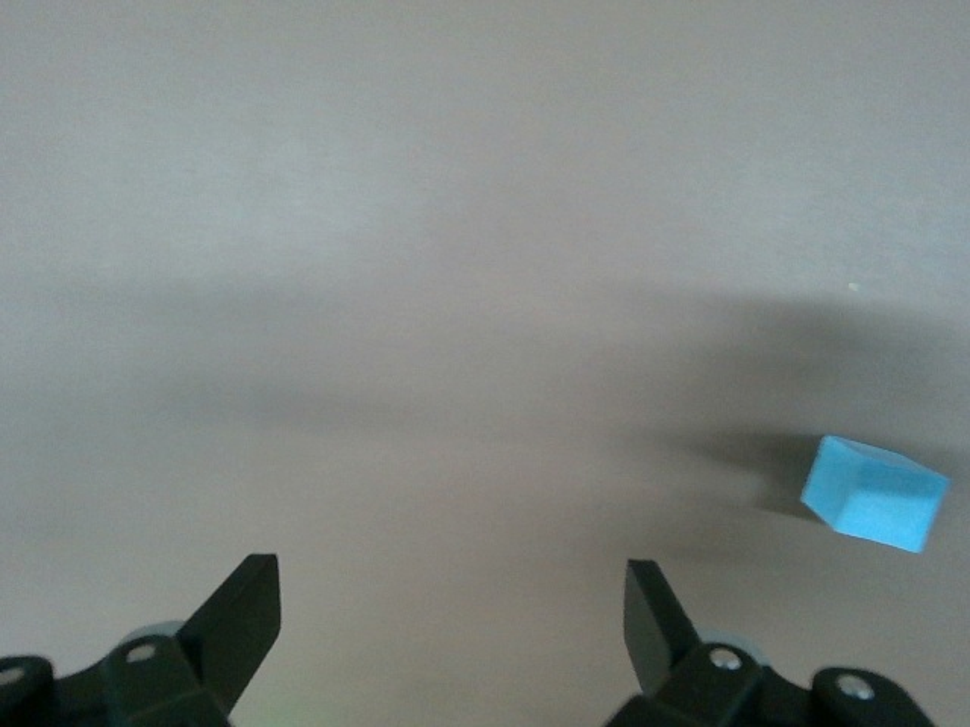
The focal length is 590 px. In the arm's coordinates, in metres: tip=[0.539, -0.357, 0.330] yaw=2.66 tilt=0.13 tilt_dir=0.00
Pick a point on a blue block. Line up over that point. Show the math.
Blue block: pixel (867, 491)
Going straight down, the gripper lands at: (521, 388)
Gap right in the picture ≈ 0.239 m
Gap up in the picture ≈ -0.061 m
Picture right, in the arm's axes = (cos(yaw), sin(yaw)) = (cos(2.66), sin(2.66)) = (-0.886, 0.463)
Picture up, in the arm's axes = (-sin(yaw), cos(yaw)) = (-0.463, -0.886)
Move = gap right · picture right + gap up · picture up = 0.239 · (-0.886, 0.463) + (-0.061) · (-0.463, -0.886) = (-0.184, 0.165) m
Goal = tip + move = (0.539, -0.357) + (-0.184, 0.165) = (0.355, -0.192) m
Distance to move = √((-0.184)² + 0.165²) = 0.247 m
Lined up to begin with (within 0.02 m)? 0.247 ≥ 0.02, so no
